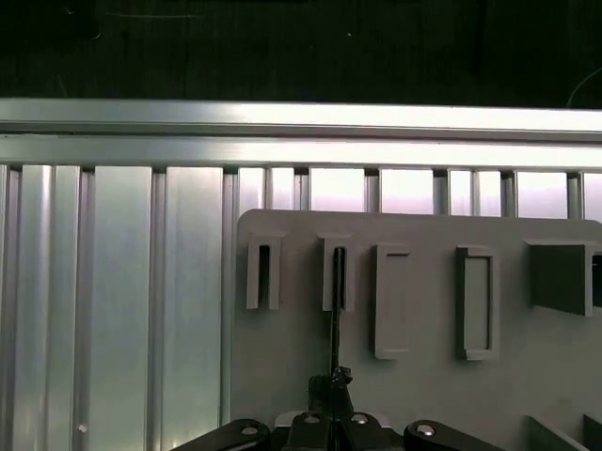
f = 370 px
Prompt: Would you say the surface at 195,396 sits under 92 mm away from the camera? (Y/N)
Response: N

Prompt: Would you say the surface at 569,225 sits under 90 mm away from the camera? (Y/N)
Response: N

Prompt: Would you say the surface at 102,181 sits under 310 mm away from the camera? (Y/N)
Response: Y

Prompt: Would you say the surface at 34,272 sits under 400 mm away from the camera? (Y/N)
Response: Y

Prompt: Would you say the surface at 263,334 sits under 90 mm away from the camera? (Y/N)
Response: N

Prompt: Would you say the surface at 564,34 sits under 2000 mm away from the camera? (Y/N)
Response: Y

